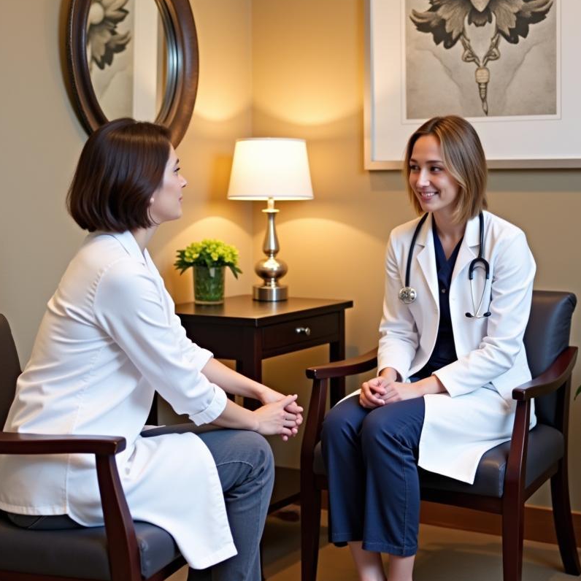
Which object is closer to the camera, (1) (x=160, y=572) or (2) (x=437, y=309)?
(1) (x=160, y=572)

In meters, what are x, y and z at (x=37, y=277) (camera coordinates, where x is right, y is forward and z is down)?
(-0.71, 2.72, -0.04)

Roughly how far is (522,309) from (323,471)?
2.26ft

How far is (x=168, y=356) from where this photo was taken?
201 cm

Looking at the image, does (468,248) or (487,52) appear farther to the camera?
(487,52)

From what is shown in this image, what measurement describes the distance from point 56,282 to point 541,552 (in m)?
1.72

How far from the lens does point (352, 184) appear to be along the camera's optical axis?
348cm

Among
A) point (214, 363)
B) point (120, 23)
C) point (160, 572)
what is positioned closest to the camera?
point (160, 572)

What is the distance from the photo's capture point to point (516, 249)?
2.63 meters

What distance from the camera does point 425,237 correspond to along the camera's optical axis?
9.10 ft

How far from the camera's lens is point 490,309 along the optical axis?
8.61 feet

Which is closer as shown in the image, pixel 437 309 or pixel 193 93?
pixel 437 309

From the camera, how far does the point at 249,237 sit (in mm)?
3712

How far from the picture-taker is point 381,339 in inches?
111

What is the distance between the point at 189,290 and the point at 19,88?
1.01m

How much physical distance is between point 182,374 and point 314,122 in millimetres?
1730

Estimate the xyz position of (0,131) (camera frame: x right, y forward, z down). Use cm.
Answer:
(-77, 258, -42)

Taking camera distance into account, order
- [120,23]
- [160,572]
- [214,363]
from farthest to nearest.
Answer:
[120,23]
[214,363]
[160,572]

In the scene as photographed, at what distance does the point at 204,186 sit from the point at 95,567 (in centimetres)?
182

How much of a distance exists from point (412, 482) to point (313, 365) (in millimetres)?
1246

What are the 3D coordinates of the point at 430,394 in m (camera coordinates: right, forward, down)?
(0.37, 2.57, 0.27)

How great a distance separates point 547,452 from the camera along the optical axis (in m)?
2.64

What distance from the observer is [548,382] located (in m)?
2.53
